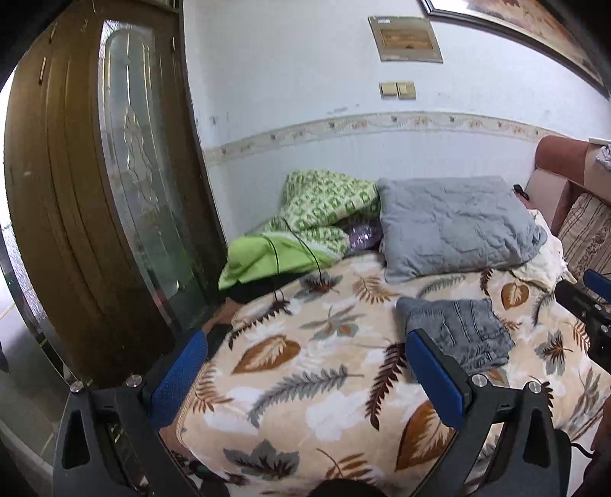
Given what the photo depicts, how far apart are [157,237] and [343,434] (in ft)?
3.14

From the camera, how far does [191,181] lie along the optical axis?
3.443ft

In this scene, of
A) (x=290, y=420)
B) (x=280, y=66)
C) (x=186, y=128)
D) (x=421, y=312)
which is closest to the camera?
(x=290, y=420)

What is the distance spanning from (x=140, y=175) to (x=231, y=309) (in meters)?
0.67

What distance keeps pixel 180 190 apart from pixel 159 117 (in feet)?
1.29

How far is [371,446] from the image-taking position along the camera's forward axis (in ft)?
0.94

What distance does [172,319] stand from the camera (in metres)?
0.90

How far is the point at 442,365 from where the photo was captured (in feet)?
0.24

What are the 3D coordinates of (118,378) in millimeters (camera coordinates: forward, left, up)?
(566, 670, -416)

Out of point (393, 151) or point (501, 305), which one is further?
point (393, 151)

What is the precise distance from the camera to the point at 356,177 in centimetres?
106.7

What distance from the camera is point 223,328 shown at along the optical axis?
2.041 ft

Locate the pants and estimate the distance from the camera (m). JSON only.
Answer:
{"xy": [458, 333], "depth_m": 0.411}

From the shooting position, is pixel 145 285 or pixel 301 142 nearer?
pixel 145 285

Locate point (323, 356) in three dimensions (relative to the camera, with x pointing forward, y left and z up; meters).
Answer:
(0.494, -0.042, -0.208)

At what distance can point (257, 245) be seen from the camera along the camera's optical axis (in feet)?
2.40

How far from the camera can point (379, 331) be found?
0.54 meters

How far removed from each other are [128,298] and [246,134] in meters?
0.96
